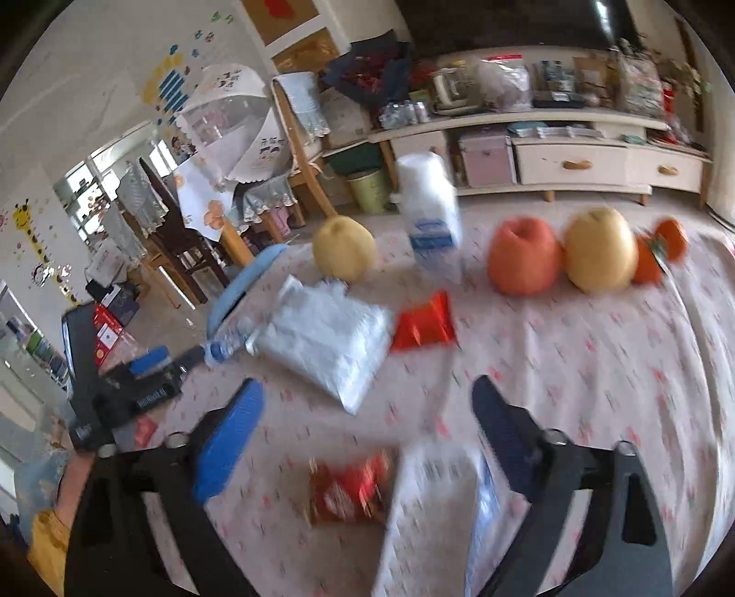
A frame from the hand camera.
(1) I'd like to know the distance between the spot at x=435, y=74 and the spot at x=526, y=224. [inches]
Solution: 44.6 inches
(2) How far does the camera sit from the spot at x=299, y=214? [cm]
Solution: 177.1 centimeters
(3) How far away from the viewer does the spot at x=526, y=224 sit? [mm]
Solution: 215 millimeters
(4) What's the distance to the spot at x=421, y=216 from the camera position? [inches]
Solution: 9.3 inches
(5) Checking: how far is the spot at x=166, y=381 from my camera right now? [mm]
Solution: 178 millimeters
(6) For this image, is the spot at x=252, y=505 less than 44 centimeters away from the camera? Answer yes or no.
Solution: yes
